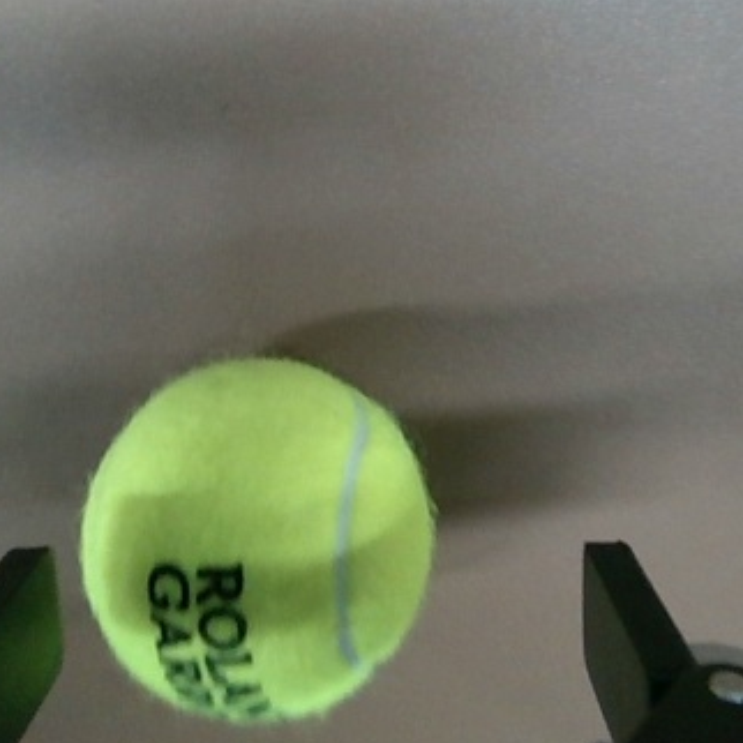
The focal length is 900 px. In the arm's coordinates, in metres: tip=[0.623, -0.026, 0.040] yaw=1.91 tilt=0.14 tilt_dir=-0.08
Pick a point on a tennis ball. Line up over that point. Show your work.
Tennis ball: pixel (254, 545)
Spot straight below the gripper: (322, 568)
Offset right in the image ≈ -0.009 m
Offset up in the image ≈ 0.014 m
Image right, in the arm's axes = (cos(yaw), sin(yaw)) = (cos(1.91), sin(1.91)) = (-0.333, 0.943)
Image up, in the arm's axes = (-sin(yaw), cos(yaw)) = (-0.943, -0.333)
Move = offset right × image right + offset up × image up = -0.009 × (-0.333, 0.943) + 0.014 × (-0.943, -0.333) = (-0.010, -0.013) m
New position = tip + move = (0.623, -0.026) + (-0.010, -0.013) = (0.613, -0.039) m
Distance to move = √((-0.010)² + (-0.013)²) = 0.016 m
Already lined up (within 0.02 m)? 0.016 < 0.02, so yes
